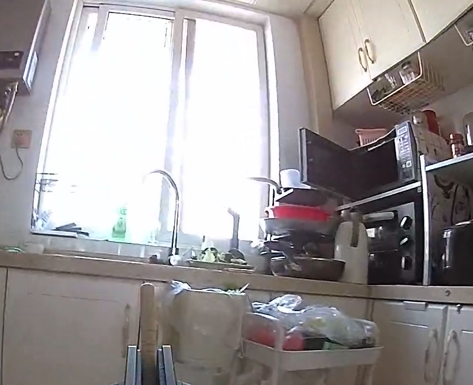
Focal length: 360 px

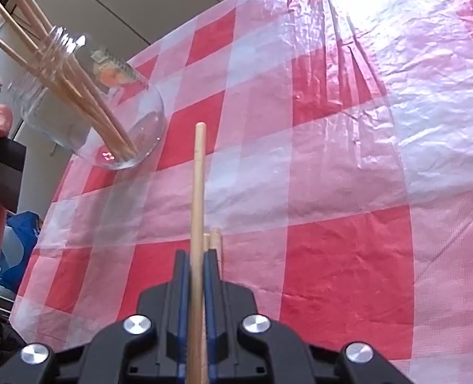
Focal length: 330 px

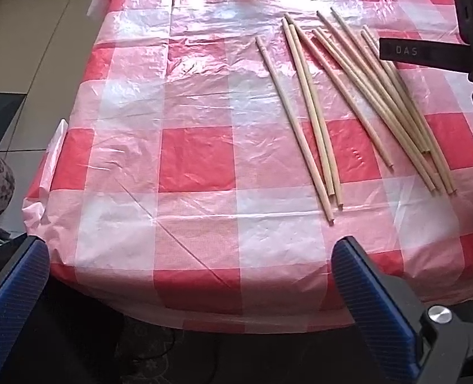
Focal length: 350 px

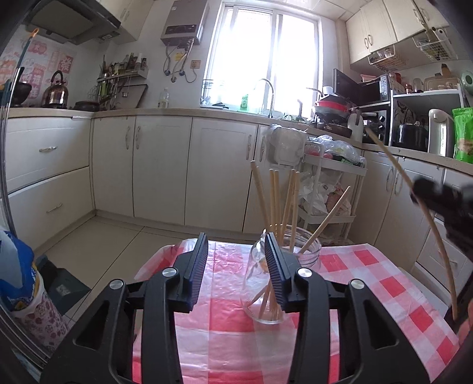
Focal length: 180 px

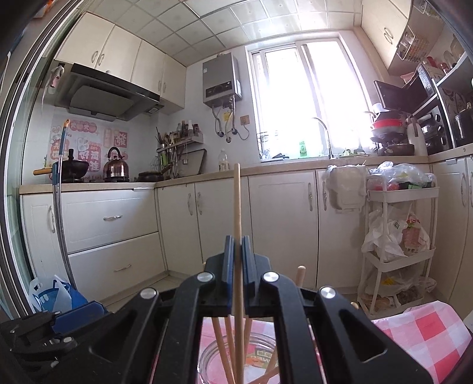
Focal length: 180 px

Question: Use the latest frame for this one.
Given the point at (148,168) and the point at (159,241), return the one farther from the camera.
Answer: the point at (148,168)

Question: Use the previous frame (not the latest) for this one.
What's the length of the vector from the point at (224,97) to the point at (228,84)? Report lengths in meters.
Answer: roughly 0.13 metres

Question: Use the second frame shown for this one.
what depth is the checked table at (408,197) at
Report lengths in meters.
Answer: roughly 0.12 metres

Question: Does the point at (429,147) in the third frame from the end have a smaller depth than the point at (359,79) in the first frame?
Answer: yep

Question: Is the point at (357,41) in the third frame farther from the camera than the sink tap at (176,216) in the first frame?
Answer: nope

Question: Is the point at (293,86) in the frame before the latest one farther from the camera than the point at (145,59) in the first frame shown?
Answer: nope

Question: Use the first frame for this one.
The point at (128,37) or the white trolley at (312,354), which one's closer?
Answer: the white trolley at (312,354)

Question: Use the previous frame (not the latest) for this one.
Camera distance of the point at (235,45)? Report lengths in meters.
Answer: roughly 1.35 metres

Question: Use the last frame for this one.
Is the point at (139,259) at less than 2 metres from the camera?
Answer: yep

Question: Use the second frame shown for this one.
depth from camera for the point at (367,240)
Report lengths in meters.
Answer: roughly 0.12 metres

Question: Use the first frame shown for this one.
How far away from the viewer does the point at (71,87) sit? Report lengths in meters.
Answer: roughly 1.63 metres

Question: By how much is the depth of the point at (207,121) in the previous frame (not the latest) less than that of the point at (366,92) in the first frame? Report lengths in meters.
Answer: 0.68 metres

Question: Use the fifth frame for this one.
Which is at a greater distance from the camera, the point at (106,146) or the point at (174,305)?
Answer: the point at (106,146)

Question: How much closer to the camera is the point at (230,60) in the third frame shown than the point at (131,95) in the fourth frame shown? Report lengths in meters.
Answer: 0.96 metres

